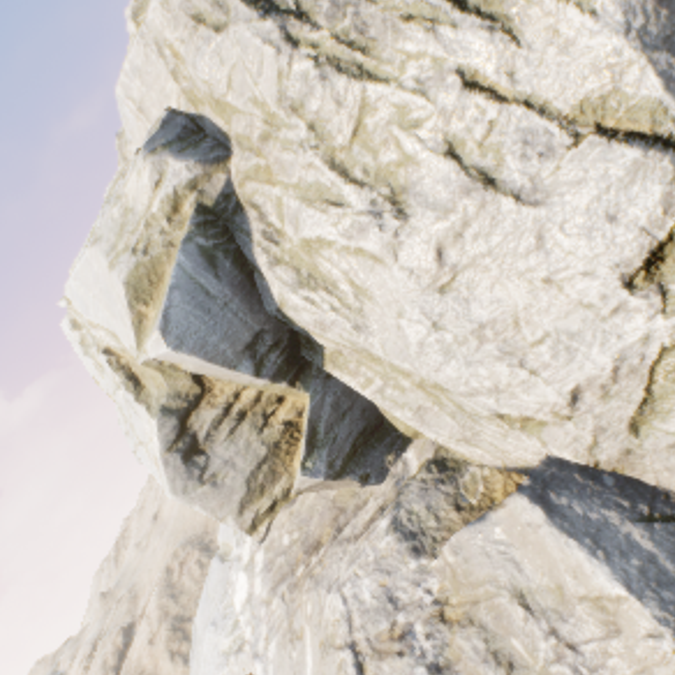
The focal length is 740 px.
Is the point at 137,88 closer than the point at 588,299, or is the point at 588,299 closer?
the point at 588,299

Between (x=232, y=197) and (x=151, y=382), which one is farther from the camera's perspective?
(x=151, y=382)

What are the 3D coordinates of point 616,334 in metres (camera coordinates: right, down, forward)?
(3.92, 0.03, 10.79)

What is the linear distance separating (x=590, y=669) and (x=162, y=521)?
45.5 metres

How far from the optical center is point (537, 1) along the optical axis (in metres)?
10.3

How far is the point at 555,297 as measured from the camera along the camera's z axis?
11.2m

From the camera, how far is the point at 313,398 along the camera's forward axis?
1583cm

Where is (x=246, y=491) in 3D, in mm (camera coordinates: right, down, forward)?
(-2291, 3872, 17907)

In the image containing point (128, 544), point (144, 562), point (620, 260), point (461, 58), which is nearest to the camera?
point (620, 260)

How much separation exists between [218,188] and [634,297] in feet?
28.4

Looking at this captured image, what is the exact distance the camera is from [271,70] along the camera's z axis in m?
13.4

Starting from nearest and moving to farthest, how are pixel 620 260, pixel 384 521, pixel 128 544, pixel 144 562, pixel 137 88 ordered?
pixel 620 260
pixel 384 521
pixel 137 88
pixel 144 562
pixel 128 544

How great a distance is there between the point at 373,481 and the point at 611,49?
9.22m

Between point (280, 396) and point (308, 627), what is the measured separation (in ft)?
17.4

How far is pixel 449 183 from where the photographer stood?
11610 millimetres

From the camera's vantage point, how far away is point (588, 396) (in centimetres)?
1166

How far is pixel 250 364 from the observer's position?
50.6ft

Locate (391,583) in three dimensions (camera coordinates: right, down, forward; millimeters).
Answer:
(1059, 4898, 14102)

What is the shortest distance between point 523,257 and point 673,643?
19.6 feet

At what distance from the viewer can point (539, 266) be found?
36.4ft

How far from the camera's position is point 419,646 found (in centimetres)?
1318

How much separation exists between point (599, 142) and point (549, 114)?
0.86 meters
